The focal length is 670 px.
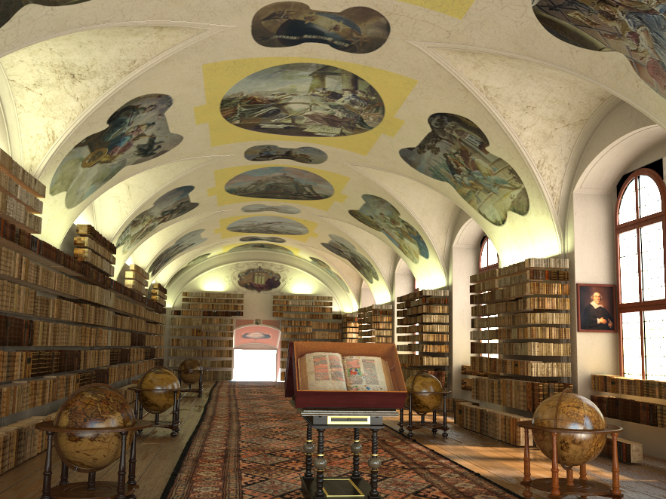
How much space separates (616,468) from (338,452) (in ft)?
17.2

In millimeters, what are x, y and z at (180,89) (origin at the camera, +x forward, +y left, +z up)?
(13581, 3080, 3236)

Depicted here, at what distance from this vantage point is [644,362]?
1277 cm

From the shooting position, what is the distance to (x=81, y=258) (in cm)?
1636

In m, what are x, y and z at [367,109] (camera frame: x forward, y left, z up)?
(15.42, -0.79, 3.20)

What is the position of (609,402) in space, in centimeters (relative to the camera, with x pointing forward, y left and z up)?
(1282, -532, -295)

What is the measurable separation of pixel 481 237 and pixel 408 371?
526 cm

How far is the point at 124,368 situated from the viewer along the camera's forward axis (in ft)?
73.5

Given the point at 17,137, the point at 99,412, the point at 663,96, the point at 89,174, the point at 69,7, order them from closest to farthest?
the point at 99,412 < the point at 69,7 < the point at 663,96 < the point at 17,137 < the point at 89,174

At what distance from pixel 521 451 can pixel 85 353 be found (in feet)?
34.8

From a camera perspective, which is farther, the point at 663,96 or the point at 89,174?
the point at 89,174

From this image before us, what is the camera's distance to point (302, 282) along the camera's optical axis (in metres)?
38.9

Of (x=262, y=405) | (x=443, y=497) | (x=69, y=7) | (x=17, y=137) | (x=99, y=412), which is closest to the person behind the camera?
(x=99, y=412)

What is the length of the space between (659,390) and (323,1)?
28.2ft

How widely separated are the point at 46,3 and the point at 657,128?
998 centimetres

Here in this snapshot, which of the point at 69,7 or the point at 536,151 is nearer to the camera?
the point at 69,7

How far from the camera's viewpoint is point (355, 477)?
871cm

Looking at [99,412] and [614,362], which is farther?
[614,362]

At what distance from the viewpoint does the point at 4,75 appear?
457 inches

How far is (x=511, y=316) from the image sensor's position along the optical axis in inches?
573

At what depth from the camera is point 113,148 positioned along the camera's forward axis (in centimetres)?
1477

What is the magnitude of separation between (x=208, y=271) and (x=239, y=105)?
2383 cm

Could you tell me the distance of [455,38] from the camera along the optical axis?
11.5m
